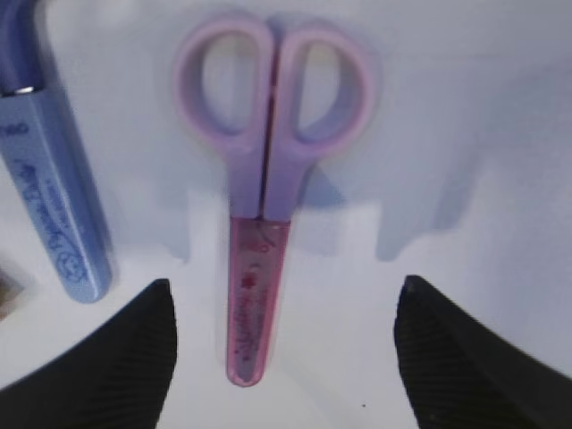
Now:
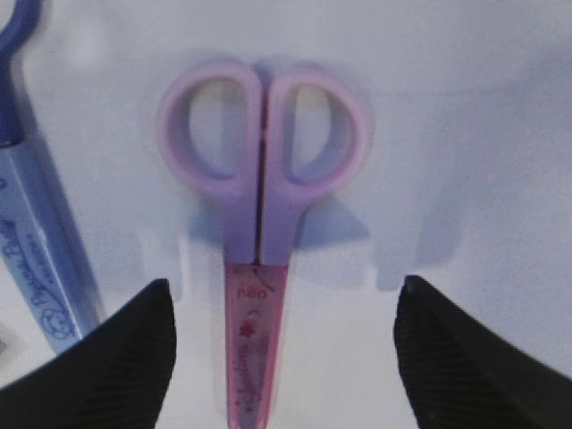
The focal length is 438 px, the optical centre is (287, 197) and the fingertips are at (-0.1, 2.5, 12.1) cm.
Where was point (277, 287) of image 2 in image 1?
[278, 243]
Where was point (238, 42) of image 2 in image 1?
out of view
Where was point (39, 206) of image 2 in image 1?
[58, 153]
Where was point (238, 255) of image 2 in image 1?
[242, 209]
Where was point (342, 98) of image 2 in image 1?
[352, 57]
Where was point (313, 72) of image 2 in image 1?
[325, 29]
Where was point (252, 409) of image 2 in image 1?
[250, 358]
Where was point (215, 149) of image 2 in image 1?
[227, 103]
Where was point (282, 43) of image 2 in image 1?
out of view
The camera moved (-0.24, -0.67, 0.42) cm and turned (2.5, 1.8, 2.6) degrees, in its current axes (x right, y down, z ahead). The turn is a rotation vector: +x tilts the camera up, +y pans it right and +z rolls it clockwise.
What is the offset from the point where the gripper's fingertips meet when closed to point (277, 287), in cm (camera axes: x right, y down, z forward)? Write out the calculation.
Same point in image 1: (278, 243)
Lens distortion: small
Corrected for the turn = (278, 243) rotated by (-2.5, -1.8, -2.6) degrees = (267, 263)
Disparity in y = 263 - 287 = -24 px
Pixels from centre = 263 - 197 = 66 px
Depth = (focal length × move down - pixels from centre × move ahead) / disparity = (438 × (-0.67) - 66 × 0.42) / (-24) = (-293.46 - 27.72) / (-24) = -321.18 / (-24) = 13.4 cm
Right of the camera = (x - centre x) × depth / focal length = (277 - 287) × 13.4 / 438 = -0.3 cm
Down from the camera = (y - centre y) × depth / focal length = (287 - 197) × 13.4 / 438 = 2.8 cm
From the fingertips = (right, down, depth) - fingertips = (-0.3, 2.8, 13.4) - (-0.1, 2.5, 12.1) = (-0.2, 0.3, 1.3) cm
If I closed now, would that point be between the fingertips? maybe
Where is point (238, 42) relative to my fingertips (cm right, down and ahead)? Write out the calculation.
Same point in image 1: out of view, so can't triangulate
Depth ≈ 10.6 cm
Right of the camera = (x - centre x) × depth / focal length = (238 - 287) × 10.6 / 438 = -1.2 cm
Down from the camera = (y - centre y) × depth / focal length = (42 - 197) × 10.6 / 438 = -3.8 cm
From the fingertips = (right, down, depth) - fingertips = (-1.2, -3.8, 10.6) - (-0.1, 2.5, 12.1) = (-1.1, -6.3, -1.5) cm
If I closed now, would that point be between the fingertips? no
